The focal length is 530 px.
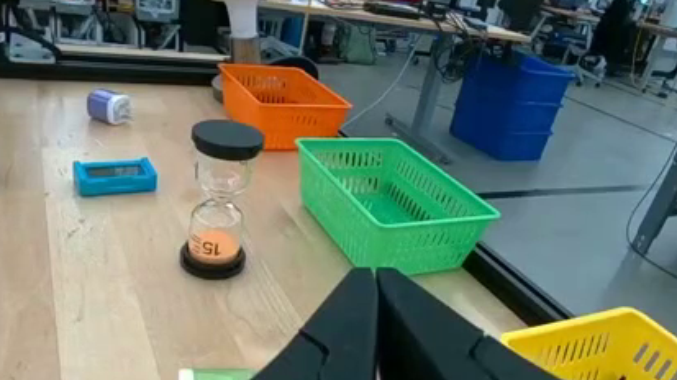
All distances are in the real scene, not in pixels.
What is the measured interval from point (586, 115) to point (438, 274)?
487.7 centimetres

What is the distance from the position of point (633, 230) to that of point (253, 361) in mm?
3167

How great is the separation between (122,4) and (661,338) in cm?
251.9

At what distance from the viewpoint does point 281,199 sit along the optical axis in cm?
50.1

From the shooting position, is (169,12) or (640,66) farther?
(640,66)

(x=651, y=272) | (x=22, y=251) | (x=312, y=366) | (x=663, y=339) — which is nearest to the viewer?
(x=312, y=366)

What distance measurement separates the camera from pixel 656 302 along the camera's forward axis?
2.33 m

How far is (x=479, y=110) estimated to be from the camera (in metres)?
3.69

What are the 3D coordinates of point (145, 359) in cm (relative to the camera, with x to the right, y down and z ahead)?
(-11.0, 9.6, 29.3)

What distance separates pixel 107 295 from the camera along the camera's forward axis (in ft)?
1.09

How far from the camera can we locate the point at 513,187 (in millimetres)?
3173

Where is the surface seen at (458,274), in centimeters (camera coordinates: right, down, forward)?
(9.8, 7.0, 43.8)

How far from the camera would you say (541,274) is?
236.5cm

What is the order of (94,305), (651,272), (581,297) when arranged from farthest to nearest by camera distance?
(651,272) → (581,297) → (94,305)

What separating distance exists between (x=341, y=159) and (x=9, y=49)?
479 mm

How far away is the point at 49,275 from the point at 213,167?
0.13 m

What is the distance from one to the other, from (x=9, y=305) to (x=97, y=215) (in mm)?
116

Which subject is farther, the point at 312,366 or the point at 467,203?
the point at 467,203

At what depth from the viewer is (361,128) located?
351.1cm

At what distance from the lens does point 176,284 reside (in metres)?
0.36

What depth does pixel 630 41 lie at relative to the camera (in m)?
5.08

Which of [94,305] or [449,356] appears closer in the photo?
[449,356]

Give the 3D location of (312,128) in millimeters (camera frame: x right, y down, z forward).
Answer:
(-31, -69, 603)
